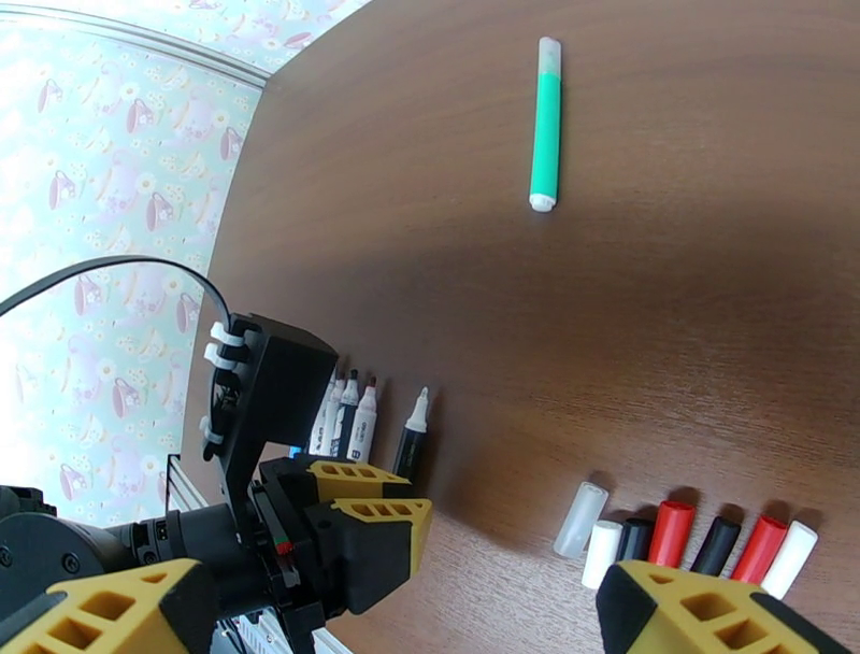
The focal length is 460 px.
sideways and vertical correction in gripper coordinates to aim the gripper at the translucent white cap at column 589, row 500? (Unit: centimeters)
It's 7.9 centimeters to the right and 6.5 centimeters down.

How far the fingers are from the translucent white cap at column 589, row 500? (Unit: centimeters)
approx 13.6 centimeters

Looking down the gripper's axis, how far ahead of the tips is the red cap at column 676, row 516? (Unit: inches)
The red cap at column 676, row 516: 2.2 inches.

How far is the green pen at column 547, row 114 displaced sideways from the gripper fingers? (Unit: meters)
From here, 0.076 meters to the right.

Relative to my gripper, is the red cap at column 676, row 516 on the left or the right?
For the red cap at column 676, row 516, it's right.

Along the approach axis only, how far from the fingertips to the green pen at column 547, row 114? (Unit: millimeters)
219 millimeters more.

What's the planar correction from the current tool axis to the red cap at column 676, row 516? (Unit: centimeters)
The alignment correction needed for the red cap at column 676, row 516 in the tool frame is 10.8 centimeters to the right and 4.8 centimeters down.

